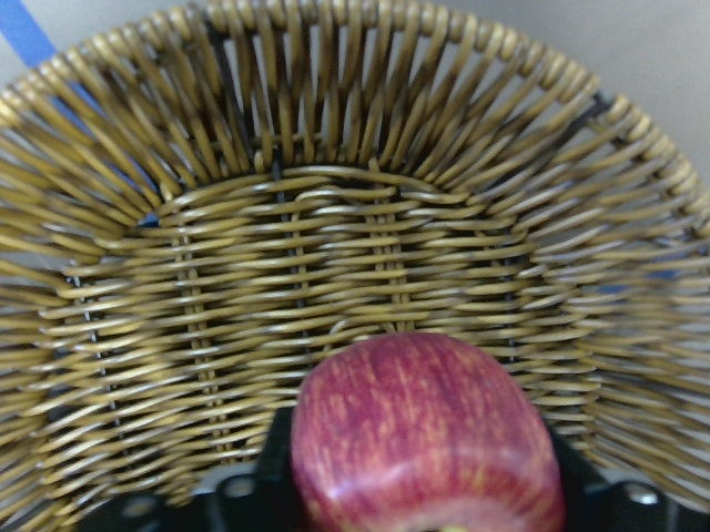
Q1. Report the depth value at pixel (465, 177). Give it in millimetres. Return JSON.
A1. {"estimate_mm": 169}

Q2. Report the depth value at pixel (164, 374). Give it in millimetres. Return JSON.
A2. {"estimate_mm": 172}

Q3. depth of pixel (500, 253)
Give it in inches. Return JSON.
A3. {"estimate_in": 7}

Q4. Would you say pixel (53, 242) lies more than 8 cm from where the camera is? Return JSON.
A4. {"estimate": true}

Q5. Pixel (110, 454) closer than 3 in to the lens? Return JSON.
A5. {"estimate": false}

